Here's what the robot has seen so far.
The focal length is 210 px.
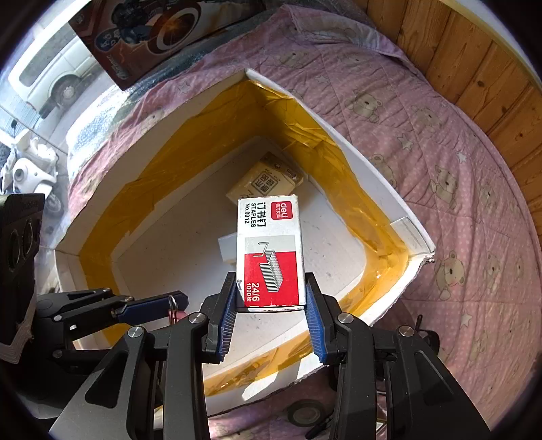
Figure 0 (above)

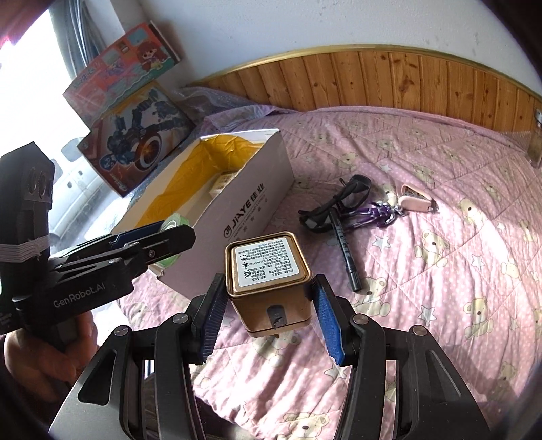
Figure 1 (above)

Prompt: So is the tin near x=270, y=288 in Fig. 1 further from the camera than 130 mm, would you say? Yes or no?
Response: no

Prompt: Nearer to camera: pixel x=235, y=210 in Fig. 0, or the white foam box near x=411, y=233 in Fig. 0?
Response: the white foam box near x=411, y=233 in Fig. 0

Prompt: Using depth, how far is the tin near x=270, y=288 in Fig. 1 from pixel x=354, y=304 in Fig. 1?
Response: ~176 mm

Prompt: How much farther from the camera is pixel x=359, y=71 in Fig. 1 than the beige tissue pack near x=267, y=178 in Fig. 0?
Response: 247 mm

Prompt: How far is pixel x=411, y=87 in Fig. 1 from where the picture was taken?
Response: ~447 mm

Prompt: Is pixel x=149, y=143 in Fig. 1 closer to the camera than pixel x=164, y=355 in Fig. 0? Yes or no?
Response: no

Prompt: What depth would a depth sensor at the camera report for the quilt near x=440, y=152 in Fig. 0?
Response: ~232 mm

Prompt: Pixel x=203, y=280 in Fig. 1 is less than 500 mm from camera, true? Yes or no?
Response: yes

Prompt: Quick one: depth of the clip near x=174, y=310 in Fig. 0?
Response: ~115 mm

